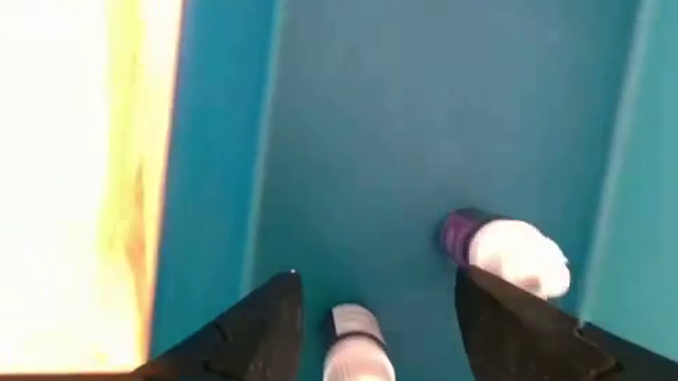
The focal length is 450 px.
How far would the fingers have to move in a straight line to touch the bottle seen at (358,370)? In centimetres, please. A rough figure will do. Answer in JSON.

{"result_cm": 2}

